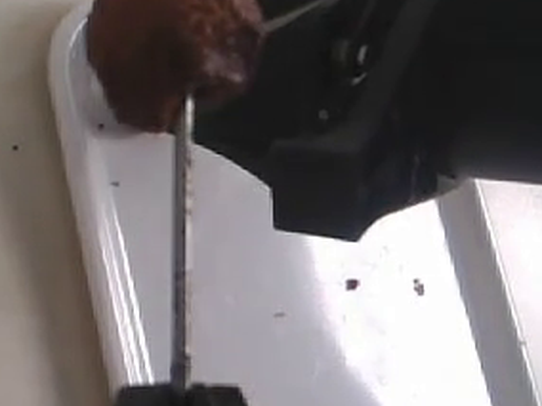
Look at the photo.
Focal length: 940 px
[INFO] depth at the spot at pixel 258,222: 13.2 in
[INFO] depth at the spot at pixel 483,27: 9.1 in
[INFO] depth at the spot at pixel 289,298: 13.2 in
